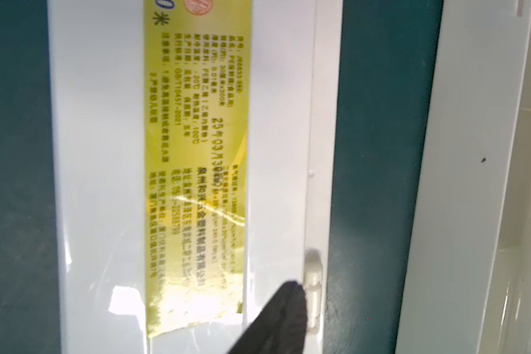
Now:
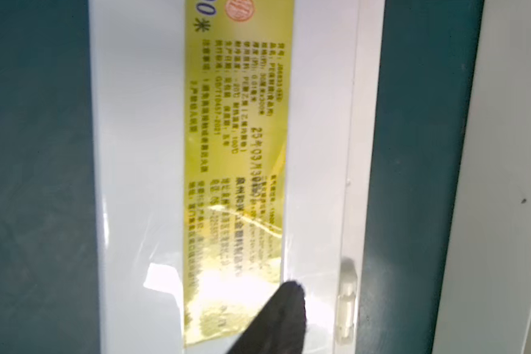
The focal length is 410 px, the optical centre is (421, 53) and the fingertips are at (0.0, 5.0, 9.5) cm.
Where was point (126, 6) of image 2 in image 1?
[85, 0]
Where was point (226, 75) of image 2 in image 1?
[186, 67]
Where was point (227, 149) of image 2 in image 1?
[188, 140]
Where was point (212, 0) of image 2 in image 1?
out of view
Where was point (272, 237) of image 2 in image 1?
[236, 226]
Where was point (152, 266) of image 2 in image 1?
[113, 258]
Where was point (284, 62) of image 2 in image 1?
[243, 55]
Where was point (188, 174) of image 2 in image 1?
[149, 164]
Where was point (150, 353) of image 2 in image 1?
[112, 349]
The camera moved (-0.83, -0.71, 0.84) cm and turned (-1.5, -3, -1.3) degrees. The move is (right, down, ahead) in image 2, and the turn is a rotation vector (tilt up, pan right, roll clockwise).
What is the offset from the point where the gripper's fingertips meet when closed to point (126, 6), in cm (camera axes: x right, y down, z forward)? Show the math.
Match in image 1: (85, 0)
Lens distortion: small
With the camera's turn undone = (85, 0) rotated by (1.5, 3, 1.3) degrees = (120, -16)
Parallax in y = -16 − 6 = -22 px
Pixels from centre = -16 − 53 = -69 px
Depth = (focal length × move down − pixels from centre × move ahead) ÷ parallax = (410 × (-0.71) − (-69) × 0.84) ÷ (-22) = (-291.1 − (-57.96)) ÷ (-22) = -233.14 ÷ (-22) = 10.6 cm
Right of the camera = (x − centre x) × depth ÷ focal length = (126 − 421) × 10.6 ÷ 410 = -7.6 cm
Down from the camera = (y − centre y) × depth ÷ focal length = (6 − 53) × 10.6 ÷ 410 = -1.2 cm
From the fingertips = (right, down, depth) − fingertips = (-7.6, -1.2, 10.6) − (0.0, 5.0, 9.5) = (-7.6, -6.2, 1.1) cm
Would closing now pinch that exact spot? no
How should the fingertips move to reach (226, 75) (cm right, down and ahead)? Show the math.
Match in image 1: (186, 67)
Lens distortion: small
With the camera's turn undone = (186, 67) rotated by (1.5, 3, 1.3) degrees = (214, 51)
Parallax in y = 51 − 75 = -24 px
Pixels from centre = 51 − 53 = -2 px
Depth = (focal length × move down − pixels from centre × move ahead) ÷ parallax = (410 × (-0.71) − (-2) × 0.84) ÷ (-24) = (-291.1 − (-1.68)) ÷ (-24) = -289.42 ÷ (-24) = 12.1 cm
Right of the camera = (x − centre x) × depth ÷ focal length = (226 − 421) × 12.1 ÷ 410 = -5.8 cm
Down from the camera = (y − centre y) × depth ÷ focal length = (75 − 53) × 12.1 ÷ 410 = 0.6 cm
From the fingertips = (right, down, depth) − fingertips = (-5.8, 0.6, 12.1) − (0.0, 5.0, 9.5) = (-5.8, -4.4, 2.6) cm
Would closing now pinch that exact spot? no
